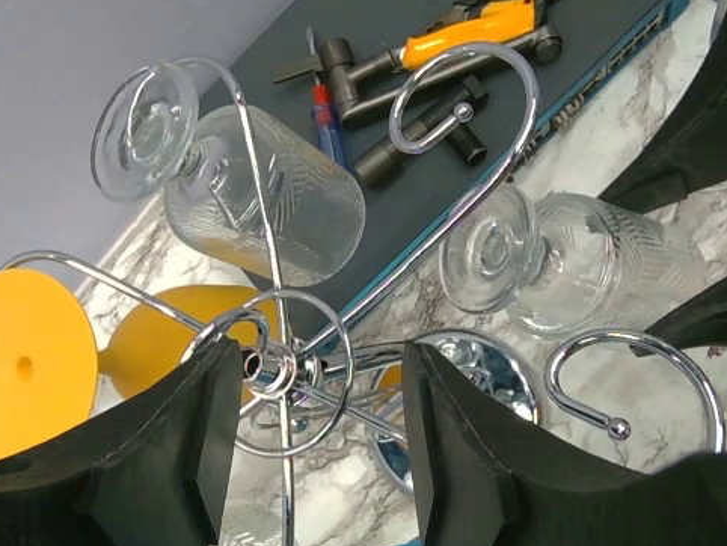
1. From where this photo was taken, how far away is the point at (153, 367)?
26.6cm.
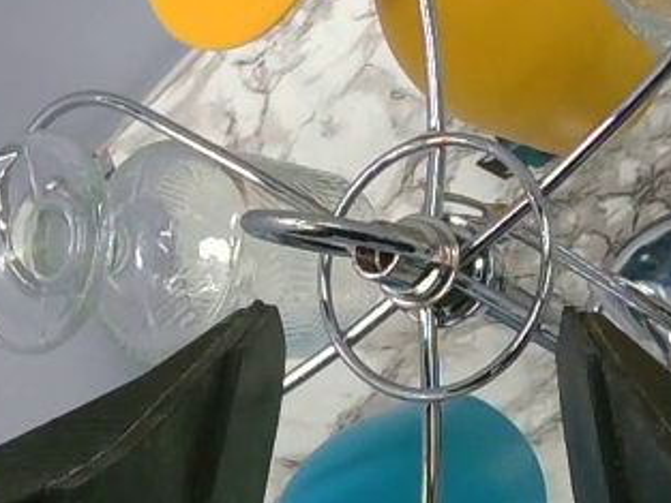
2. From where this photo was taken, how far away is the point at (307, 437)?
58.2cm.
